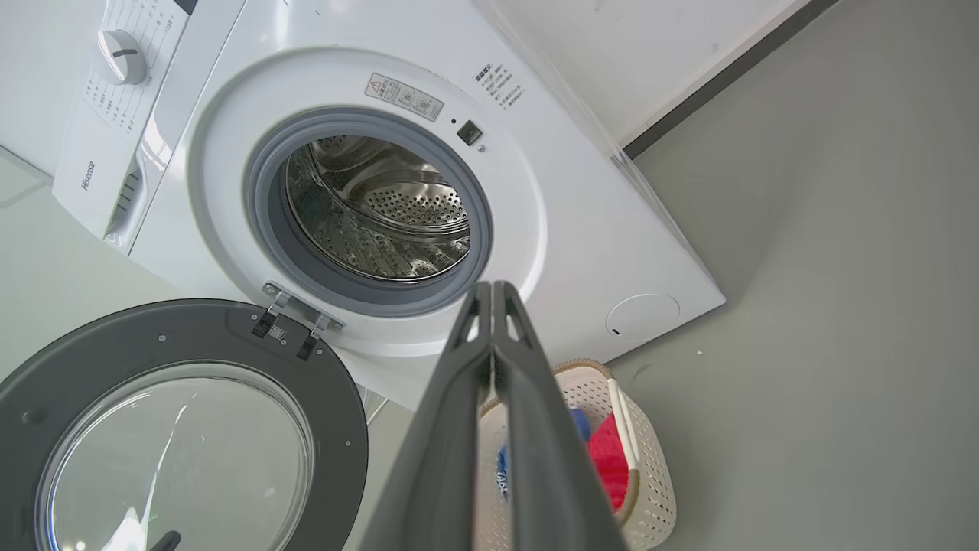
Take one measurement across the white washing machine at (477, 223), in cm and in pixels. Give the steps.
True size ≈ 83.5 cm
Edges: (93, 44), (687, 321)
Size in the image = √((687 − 93)² + (321 − 44)²) = 655 px
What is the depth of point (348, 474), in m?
0.59
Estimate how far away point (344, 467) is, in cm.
59.0
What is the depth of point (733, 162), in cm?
76.5
